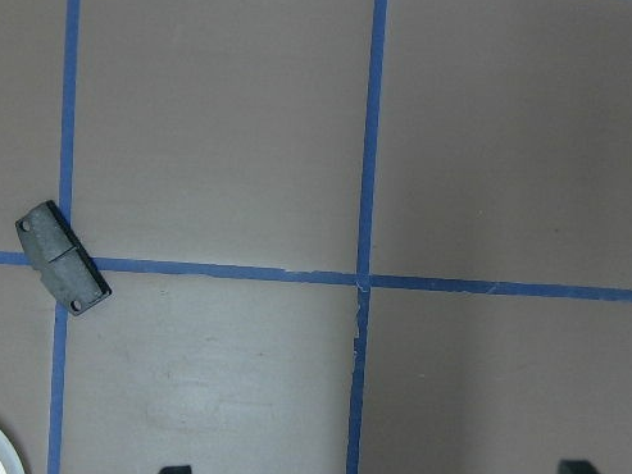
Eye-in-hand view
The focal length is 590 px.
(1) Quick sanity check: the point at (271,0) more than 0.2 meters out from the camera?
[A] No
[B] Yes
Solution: [B]
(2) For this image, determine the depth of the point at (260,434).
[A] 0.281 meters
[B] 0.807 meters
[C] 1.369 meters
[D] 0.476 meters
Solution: [D]
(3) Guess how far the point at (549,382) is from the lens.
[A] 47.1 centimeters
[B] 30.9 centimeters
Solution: [A]
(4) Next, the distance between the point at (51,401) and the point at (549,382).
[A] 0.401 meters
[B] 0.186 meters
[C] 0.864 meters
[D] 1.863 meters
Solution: [A]
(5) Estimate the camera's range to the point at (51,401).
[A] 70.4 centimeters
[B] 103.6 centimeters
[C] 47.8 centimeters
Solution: [C]
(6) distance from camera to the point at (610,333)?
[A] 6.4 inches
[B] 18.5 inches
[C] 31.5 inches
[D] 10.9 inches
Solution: [B]
